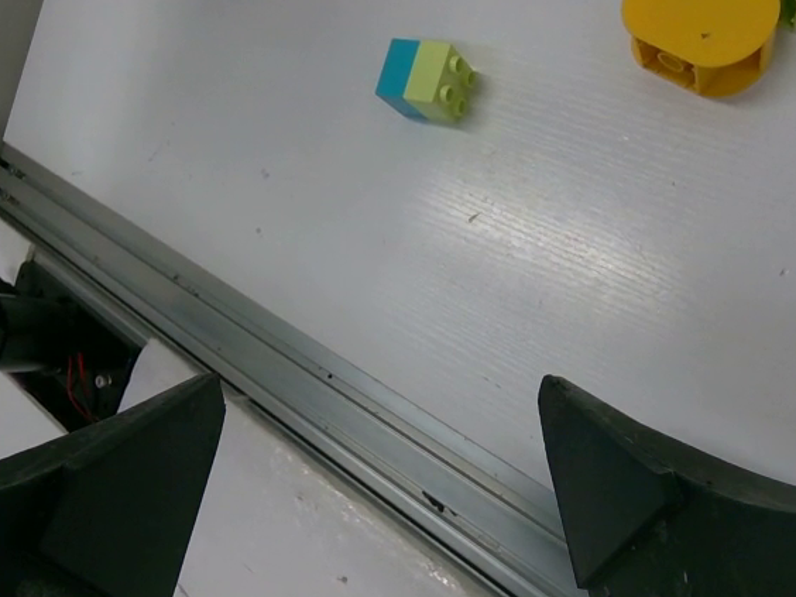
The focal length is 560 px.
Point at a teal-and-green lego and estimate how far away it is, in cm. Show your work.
Position in the image: (426, 81)
Edges: (383, 67), (472, 92)
Apparent span = sqrt((472 - 383)^2 + (92 - 67)^2) = 92 px
Physical span: about 5.1 cm
Depth = focal length * physical span / apparent span = 560 * 5.1 / 92 = 31.0 cm
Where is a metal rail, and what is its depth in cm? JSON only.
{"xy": [480, 508], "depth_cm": 29.4}
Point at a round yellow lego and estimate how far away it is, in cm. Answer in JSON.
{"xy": [703, 35], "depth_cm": 22.4}
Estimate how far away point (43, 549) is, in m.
0.077
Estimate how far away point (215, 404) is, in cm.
14.5
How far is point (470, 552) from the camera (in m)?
0.295
